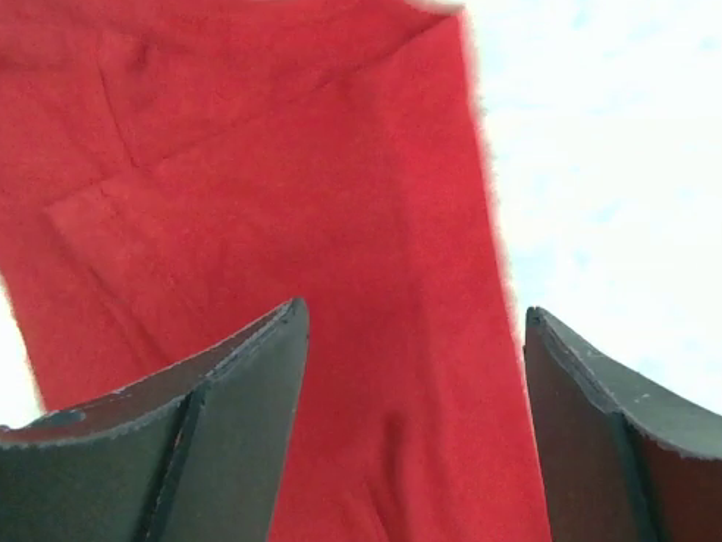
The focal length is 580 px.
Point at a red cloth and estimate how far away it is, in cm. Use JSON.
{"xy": [195, 157], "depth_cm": 30.1}
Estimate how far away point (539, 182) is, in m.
0.421
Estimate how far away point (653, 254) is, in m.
0.471
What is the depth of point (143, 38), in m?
0.298
